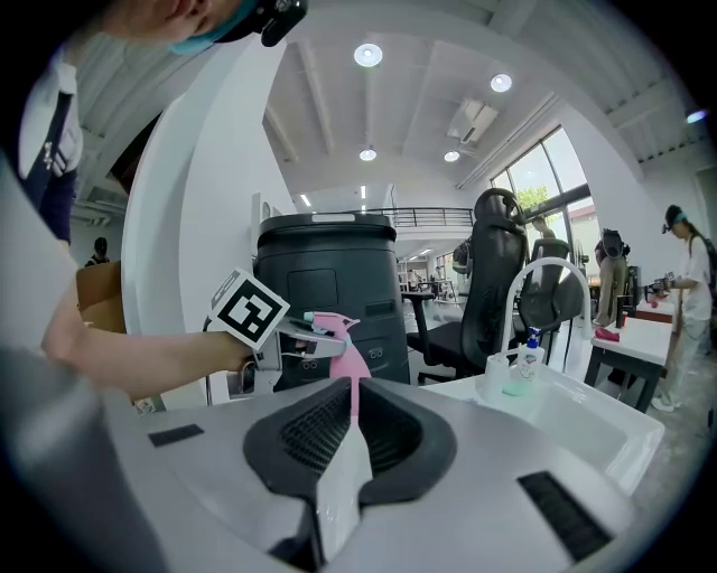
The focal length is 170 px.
Need the closer of the bottle at 348,357 and the surface at 390,430 to the camera. Answer in a sentence. It looks like the surface at 390,430 is nearer.
Tell me the distance from the camera to the surface at 375,304. Answer in a sentence. Its depth is about 23.0 inches.
the surface at 427,409 further than 6 inches from cam
Answer yes or no. no
